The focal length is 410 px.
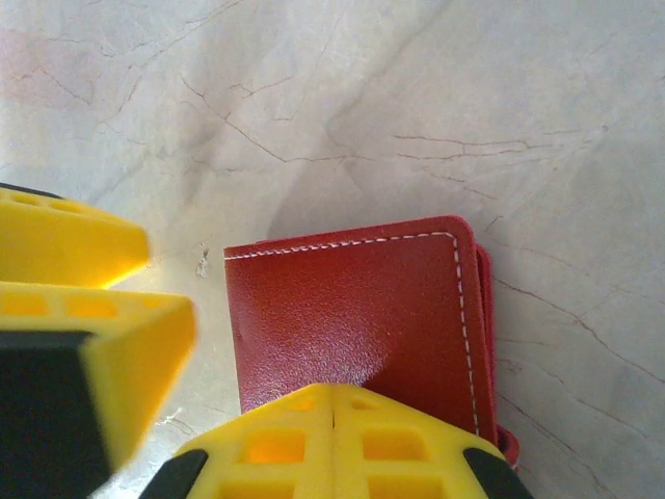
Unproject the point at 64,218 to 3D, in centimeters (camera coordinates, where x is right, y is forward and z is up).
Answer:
(-8.9, 13.8, 1.1)

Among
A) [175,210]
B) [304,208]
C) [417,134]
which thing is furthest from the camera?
[175,210]

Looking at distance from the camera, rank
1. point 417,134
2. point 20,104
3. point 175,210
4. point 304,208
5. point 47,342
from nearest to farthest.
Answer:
point 47,342 < point 417,134 < point 304,208 < point 175,210 < point 20,104

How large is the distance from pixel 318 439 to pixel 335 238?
0.142 ft

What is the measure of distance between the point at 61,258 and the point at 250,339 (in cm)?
7.8

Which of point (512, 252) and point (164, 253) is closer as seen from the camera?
point (512, 252)

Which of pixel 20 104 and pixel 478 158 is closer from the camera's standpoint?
pixel 478 158

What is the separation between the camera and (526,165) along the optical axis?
0.084 meters

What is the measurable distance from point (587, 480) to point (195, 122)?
150 mm

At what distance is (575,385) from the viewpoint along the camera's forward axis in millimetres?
83

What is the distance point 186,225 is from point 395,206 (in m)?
0.087

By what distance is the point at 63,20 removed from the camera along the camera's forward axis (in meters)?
0.196

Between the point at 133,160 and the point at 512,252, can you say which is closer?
the point at 512,252

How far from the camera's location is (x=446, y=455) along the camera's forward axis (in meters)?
0.061

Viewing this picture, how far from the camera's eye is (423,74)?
9.5 cm

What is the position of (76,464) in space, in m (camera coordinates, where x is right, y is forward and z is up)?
(-0.052, 0.083, -0.044)

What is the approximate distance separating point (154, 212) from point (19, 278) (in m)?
0.051

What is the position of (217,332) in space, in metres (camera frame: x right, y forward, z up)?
(-0.040, 0.150, -0.030)

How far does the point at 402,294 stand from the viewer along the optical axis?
85 millimetres

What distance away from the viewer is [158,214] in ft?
0.540

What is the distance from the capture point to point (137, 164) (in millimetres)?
170

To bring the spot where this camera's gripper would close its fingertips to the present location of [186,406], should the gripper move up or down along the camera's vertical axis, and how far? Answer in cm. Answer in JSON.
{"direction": "down", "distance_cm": 2.9}

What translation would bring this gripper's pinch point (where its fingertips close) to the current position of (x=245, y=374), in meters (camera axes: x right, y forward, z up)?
(-0.025, 0.025, -0.001)

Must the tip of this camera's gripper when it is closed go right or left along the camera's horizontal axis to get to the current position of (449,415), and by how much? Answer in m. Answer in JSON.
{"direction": "right", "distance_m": 0.023}

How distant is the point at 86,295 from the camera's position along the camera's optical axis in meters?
0.093

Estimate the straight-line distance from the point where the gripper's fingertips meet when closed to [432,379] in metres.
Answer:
0.024

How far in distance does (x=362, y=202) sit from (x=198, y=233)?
0.232 ft
